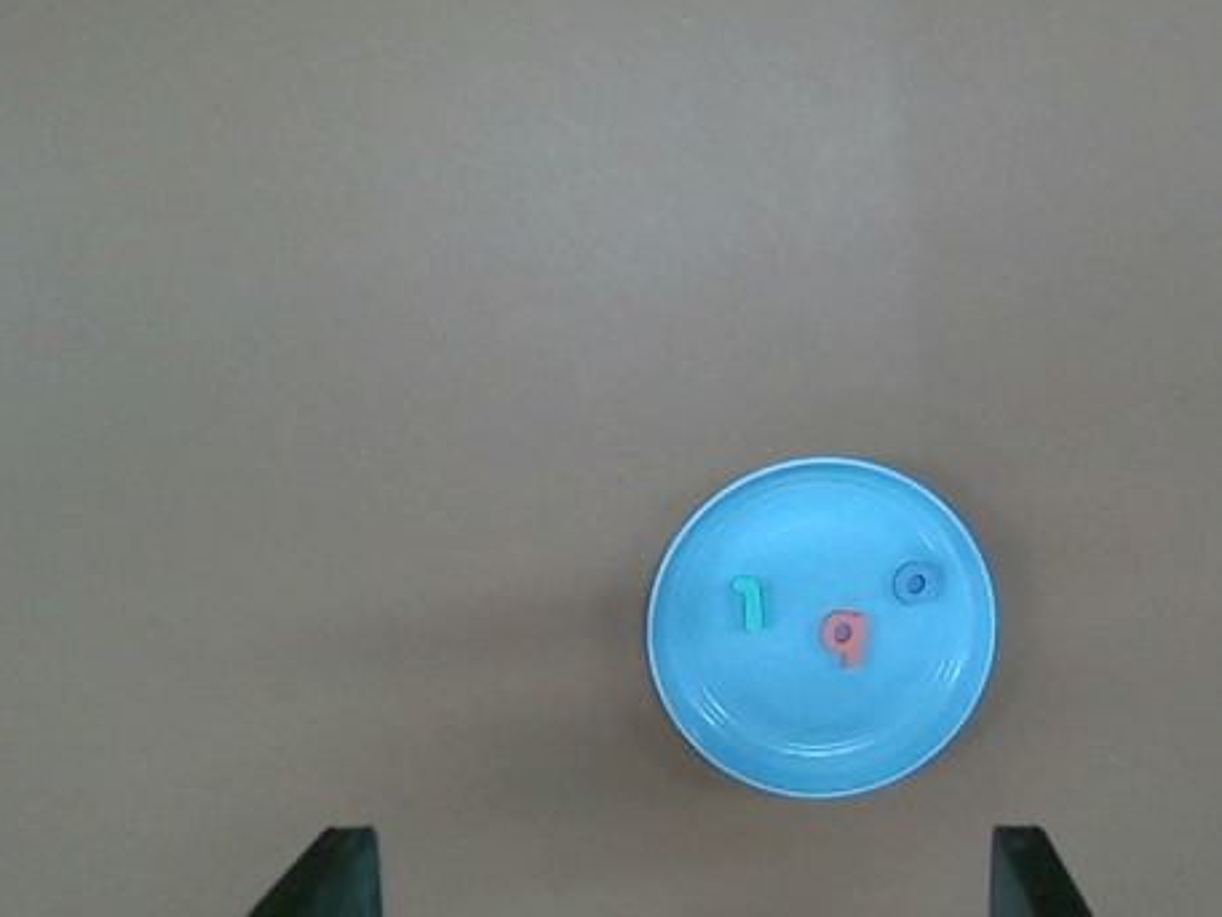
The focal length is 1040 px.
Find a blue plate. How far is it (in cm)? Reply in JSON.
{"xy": [819, 632], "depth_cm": 60.5}
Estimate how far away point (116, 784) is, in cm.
59.6
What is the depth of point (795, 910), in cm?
63.0
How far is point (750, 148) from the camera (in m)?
0.578
